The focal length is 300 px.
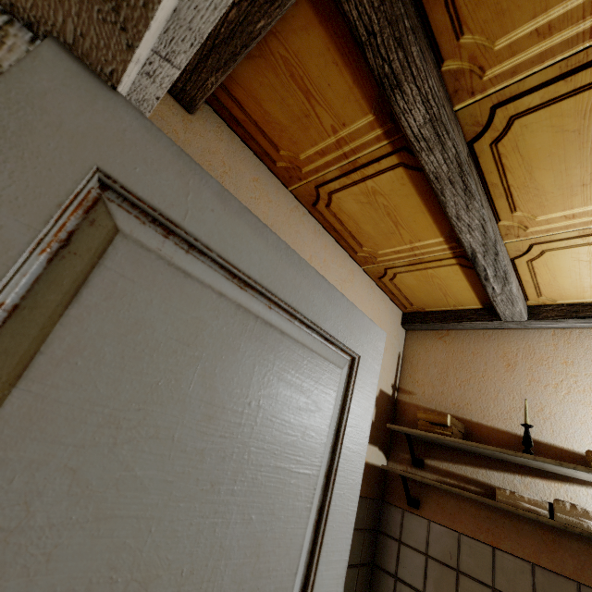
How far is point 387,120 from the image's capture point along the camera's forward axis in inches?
47.9

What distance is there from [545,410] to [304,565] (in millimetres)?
1835

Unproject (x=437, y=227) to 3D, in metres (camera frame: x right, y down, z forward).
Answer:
(0.79, -0.38, 1.65)

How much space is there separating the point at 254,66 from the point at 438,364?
7.45ft

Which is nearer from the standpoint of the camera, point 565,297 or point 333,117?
point 333,117

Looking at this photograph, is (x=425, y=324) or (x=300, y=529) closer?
(x=300, y=529)

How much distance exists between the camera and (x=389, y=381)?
238cm

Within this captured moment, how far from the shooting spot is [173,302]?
1.78 feet

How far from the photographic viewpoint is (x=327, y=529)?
2.57ft

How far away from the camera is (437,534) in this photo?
1845mm

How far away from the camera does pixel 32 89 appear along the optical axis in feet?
1.40

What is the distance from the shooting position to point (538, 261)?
166 centimetres

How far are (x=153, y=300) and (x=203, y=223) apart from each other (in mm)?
188

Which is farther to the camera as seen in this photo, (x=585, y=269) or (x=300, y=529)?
(x=585, y=269)

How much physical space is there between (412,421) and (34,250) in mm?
2457

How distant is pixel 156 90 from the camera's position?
63cm

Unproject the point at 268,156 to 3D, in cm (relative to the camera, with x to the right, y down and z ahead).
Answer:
(-14, -73, 155)

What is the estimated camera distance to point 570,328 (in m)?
1.92

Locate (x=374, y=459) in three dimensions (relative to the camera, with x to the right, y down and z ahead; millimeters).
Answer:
(559, 1167, 2115)

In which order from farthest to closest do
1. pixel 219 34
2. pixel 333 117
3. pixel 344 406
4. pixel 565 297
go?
pixel 565 297, pixel 333 117, pixel 219 34, pixel 344 406

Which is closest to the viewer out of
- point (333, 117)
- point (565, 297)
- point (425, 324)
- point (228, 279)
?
point (228, 279)

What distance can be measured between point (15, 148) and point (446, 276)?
214cm

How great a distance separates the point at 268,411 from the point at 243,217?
447mm
